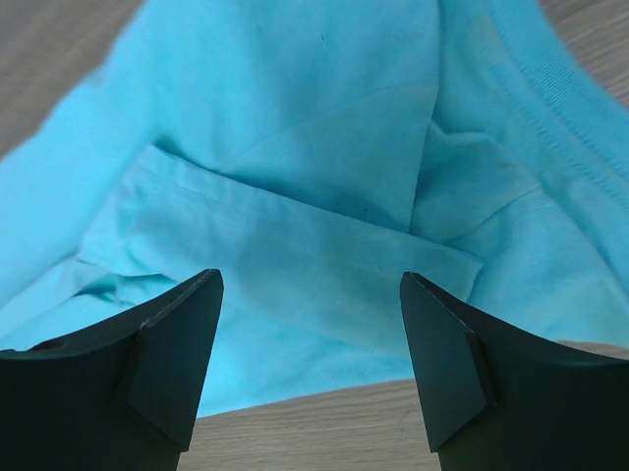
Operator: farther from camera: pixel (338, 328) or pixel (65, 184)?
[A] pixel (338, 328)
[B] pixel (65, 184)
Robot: [B]
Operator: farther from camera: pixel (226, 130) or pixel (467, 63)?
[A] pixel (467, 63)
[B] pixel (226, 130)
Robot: [B]
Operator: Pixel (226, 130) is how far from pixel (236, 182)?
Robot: 0.025 meters.
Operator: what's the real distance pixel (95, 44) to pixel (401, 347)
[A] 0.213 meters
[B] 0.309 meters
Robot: [A]
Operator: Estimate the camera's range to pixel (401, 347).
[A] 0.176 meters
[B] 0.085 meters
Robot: [A]
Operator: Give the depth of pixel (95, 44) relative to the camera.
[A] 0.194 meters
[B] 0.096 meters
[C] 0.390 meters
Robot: [A]
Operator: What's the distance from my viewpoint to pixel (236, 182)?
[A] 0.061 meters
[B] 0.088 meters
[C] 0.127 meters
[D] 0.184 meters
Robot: [D]
